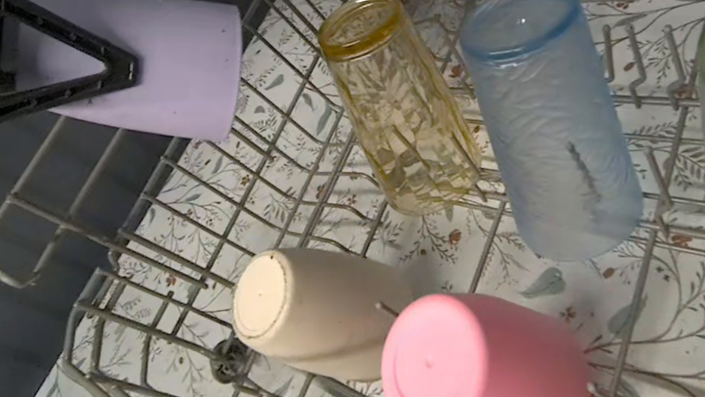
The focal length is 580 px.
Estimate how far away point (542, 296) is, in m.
0.405
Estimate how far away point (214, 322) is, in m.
0.568
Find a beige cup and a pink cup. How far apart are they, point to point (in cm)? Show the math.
Beige cup: at (306, 311), depth ≈ 32.7 cm
Pink cup: at (484, 365), depth ≈ 24.6 cm
Difference across the image ≈ 9.4 cm
Depth difference = 32.7 − 24.6 = 8.1 cm
Total distance = √(difference across the image² + depth difference²) = √(9.4² + 8.1²) = 12.4 cm
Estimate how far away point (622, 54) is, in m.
0.476
